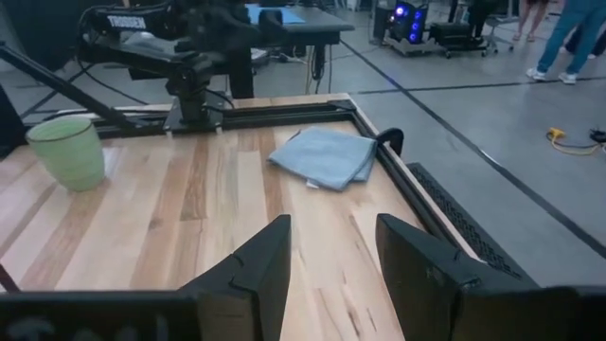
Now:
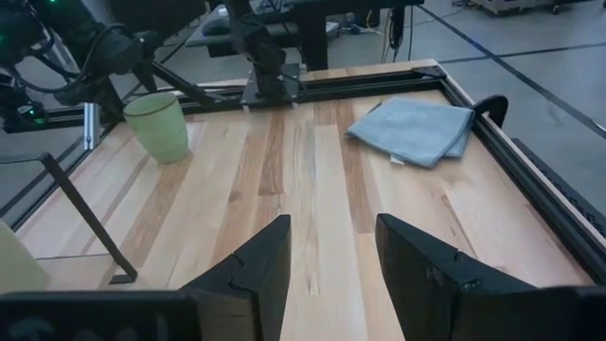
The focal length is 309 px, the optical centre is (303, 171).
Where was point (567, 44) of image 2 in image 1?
[460, 84]
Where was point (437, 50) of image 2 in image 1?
[357, 82]
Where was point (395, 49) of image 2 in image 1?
[317, 80]
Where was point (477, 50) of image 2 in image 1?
[390, 84]
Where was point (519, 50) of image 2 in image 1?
[423, 86]
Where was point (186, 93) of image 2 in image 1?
[102, 116]
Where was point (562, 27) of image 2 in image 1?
[454, 70]
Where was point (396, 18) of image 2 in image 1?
[317, 53]
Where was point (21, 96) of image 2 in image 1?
out of view
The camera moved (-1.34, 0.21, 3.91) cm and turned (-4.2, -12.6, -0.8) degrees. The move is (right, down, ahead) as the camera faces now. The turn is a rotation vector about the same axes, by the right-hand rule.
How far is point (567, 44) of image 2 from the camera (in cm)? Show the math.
Same point in image 1: (460, 84)
Lens distortion: small
Without the rotation = (460, 84) rotated by (4.2, 12.6, 0.8) degrees = (566, 46)
Shift in y = 46 − 44 = 2 px, too small to triangulate
Depth by eye ≈ 273.8 cm
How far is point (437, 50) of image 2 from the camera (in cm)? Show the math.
Same point in image 1: (357, 82)
Lens distortion: small
Without the rotation = (357, 82) rotated by (4.2, 12.6, 0.8) degrees = (435, 51)
Shift in x = 435 − 437 = -2 px, too small to triangulate
Depth by eye ≈ 303.9 cm
